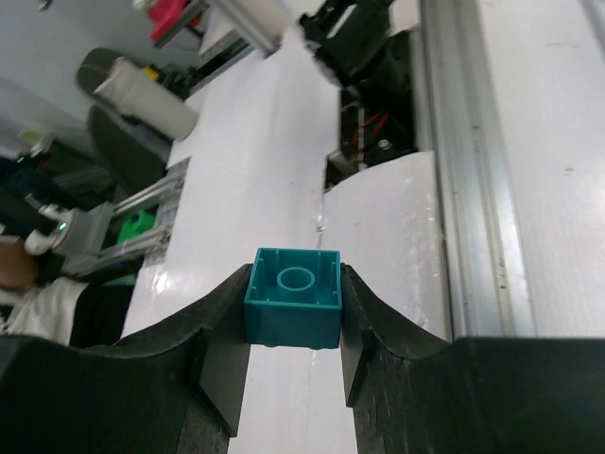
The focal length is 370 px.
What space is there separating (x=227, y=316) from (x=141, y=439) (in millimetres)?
40

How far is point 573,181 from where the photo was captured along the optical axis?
0.30 metres

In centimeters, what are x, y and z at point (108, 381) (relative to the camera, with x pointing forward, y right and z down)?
(4.7, -2.6, 2.0)

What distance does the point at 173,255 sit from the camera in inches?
26.08

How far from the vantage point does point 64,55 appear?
7.587 ft

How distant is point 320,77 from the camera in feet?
1.93

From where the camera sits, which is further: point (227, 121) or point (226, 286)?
point (227, 121)

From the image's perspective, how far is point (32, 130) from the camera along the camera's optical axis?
8.146 ft

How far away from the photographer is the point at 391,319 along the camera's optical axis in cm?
8.9

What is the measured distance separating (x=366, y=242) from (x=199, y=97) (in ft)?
2.16

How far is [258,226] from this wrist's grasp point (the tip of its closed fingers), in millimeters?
401

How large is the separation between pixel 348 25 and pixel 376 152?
14.5 centimetres

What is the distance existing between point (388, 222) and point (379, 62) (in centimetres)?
17.6

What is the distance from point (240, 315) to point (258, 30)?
715mm

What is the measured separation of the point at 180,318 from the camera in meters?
0.09

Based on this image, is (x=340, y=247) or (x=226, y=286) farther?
(x=340, y=247)

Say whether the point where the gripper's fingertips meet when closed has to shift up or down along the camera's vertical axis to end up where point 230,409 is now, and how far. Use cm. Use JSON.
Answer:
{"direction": "down", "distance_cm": 3.1}

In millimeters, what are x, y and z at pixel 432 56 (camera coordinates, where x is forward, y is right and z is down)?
(467, 154, -213)

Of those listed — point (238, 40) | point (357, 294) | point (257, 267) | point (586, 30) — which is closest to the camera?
point (357, 294)

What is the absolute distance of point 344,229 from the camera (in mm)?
436

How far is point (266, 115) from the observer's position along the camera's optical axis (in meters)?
0.65

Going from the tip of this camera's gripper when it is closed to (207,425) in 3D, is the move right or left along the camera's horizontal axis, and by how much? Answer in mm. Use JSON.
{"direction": "left", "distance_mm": 17}

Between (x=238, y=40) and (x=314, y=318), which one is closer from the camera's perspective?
(x=314, y=318)

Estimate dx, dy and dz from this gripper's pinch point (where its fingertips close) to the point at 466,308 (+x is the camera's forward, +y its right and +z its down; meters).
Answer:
(0.177, 0.143, 0.055)

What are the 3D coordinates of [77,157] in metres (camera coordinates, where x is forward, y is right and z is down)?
(2.679, -1.704, -0.487)

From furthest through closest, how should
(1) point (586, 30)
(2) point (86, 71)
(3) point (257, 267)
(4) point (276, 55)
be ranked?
1. (2) point (86, 71)
2. (4) point (276, 55)
3. (1) point (586, 30)
4. (3) point (257, 267)

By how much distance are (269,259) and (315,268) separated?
17 millimetres
